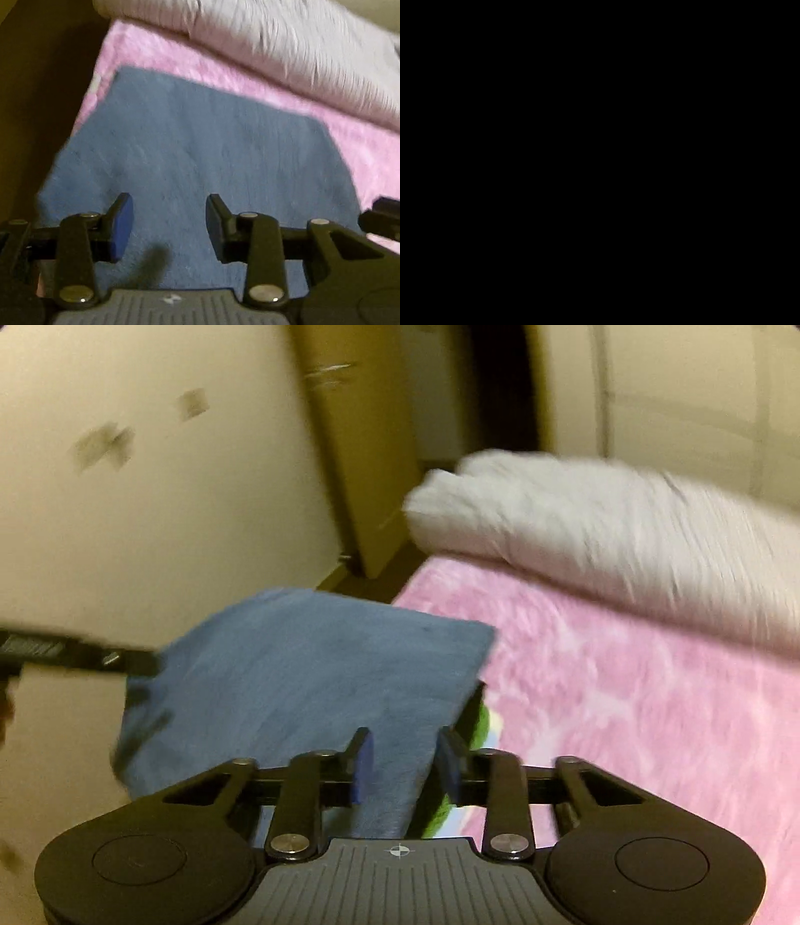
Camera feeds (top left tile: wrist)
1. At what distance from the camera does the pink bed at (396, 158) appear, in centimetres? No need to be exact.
I'd say 79 cm.
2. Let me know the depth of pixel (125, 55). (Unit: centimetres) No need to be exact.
Estimated at 62 cm.
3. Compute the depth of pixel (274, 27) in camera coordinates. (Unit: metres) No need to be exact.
The depth is 0.70 m.
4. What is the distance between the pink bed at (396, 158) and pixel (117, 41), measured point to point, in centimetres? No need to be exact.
Somewhere around 78 cm.
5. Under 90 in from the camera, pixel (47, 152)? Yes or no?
Yes.
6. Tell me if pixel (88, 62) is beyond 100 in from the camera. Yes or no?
No.
